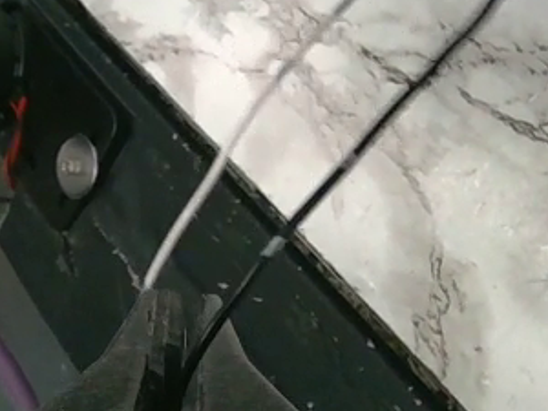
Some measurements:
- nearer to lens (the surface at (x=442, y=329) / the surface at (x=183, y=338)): The surface at (x=183, y=338).
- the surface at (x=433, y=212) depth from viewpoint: 26.2 cm.
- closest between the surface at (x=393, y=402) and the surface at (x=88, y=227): The surface at (x=393, y=402).
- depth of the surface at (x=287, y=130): 29.9 cm.
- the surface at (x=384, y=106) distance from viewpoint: 27.4 cm.
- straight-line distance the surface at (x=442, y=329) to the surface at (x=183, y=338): 16.1 cm.
